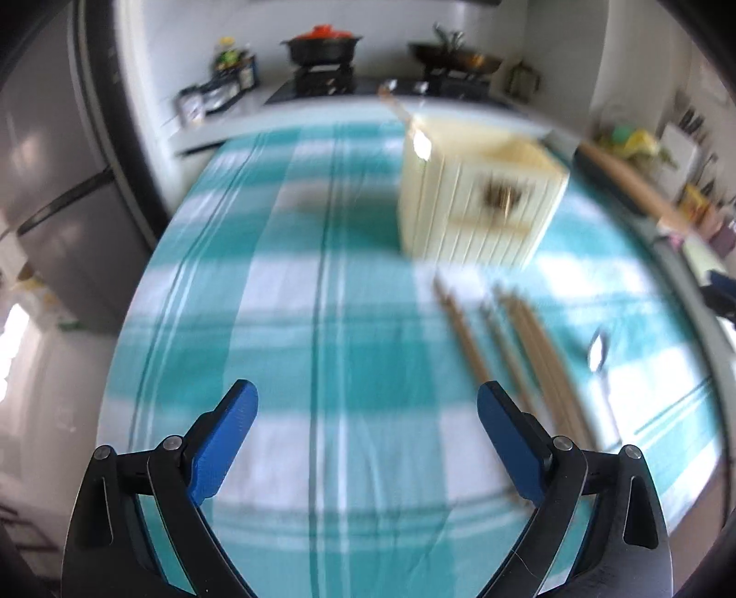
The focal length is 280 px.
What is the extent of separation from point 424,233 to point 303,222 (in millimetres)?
160

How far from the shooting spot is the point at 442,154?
20.2cm

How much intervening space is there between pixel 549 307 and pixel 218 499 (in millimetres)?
366

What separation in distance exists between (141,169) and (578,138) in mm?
1200

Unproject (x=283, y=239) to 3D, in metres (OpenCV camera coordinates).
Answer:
(-0.097, -0.077, 0.323)

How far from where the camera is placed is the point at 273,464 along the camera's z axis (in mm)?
180

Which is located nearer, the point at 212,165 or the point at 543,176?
the point at 543,176

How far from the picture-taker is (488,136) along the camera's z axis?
0.915 ft

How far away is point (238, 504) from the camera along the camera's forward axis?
0.16 m

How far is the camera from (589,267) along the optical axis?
12.17 inches

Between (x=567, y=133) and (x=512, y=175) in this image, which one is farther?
(x=567, y=133)

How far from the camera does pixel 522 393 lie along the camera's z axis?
0.691 feet

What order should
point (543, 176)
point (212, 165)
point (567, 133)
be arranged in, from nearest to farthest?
point (543, 176) < point (212, 165) < point (567, 133)

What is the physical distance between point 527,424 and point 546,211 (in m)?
0.24

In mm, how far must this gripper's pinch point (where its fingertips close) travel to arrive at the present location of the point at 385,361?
106

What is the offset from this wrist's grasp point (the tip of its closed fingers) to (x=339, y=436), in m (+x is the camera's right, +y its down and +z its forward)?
(-0.019, 0.064, 0.066)

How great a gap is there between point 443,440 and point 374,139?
0.55 meters

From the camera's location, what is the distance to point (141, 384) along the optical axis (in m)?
0.21

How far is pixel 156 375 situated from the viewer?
0.21 metres

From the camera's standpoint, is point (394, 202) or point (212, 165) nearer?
point (394, 202)

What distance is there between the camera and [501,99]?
2.383ft

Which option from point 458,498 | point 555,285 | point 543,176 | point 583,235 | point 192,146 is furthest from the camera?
point 192,146

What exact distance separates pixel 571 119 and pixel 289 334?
1127 millimetres

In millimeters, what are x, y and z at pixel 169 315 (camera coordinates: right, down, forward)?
(-212, 12, 255)

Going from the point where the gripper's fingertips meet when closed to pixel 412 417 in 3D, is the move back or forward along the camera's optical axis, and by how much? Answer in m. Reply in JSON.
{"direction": "forward", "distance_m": 0.075}

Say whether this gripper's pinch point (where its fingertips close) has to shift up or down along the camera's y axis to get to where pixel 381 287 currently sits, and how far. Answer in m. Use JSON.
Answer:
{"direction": "up", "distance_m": 0.052}

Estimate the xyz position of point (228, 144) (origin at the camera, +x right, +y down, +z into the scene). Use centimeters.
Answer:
(-32.0, -37.5, 53.1)
